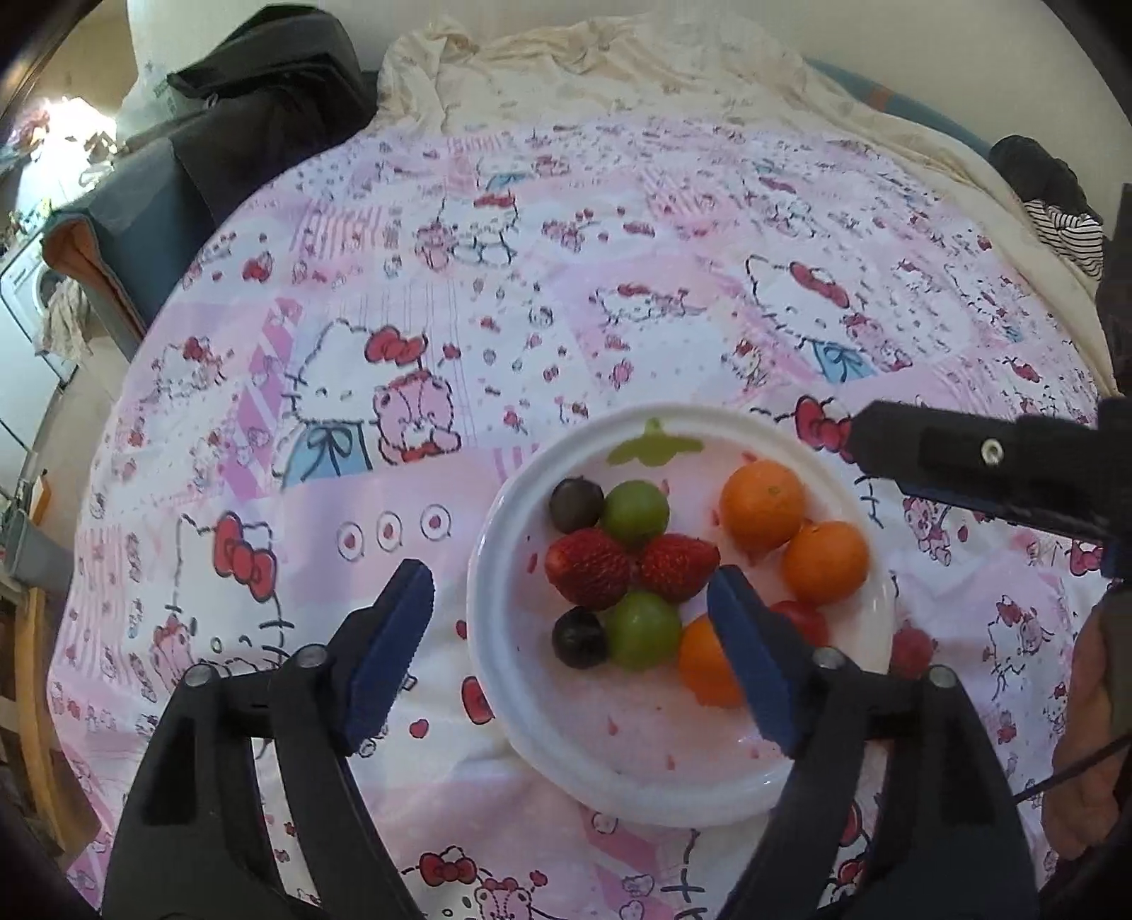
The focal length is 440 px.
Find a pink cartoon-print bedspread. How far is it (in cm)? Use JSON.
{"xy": [402, 318], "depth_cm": 26.8}
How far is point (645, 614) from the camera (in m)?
0.16
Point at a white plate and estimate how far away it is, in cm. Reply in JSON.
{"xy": [630, 745], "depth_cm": 15.1}
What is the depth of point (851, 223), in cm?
37.2
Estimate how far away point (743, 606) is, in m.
0.09
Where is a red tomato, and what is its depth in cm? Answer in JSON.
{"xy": [807, 618], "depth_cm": 16.3}
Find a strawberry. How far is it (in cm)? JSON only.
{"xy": [587, 567], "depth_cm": 16.5}
